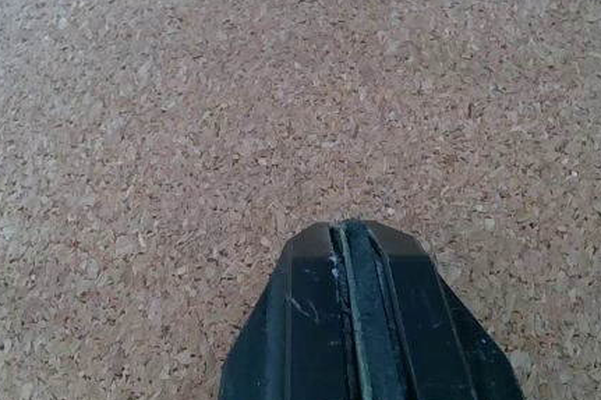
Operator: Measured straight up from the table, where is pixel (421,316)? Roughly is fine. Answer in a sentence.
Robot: It's 3 cm up.
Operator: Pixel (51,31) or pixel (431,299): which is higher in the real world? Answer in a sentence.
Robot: It's pixel (431,299).
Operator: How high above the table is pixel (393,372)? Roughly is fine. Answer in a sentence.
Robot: Its height is 3 cm.
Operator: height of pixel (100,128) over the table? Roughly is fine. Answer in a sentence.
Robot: Its height is 0 cm.
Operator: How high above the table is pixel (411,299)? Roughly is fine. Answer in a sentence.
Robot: Its height is 3 cm.
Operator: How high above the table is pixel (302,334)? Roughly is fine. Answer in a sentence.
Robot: It's 3 cm up.
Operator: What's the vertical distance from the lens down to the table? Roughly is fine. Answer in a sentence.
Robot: The camera is at 9 cm.
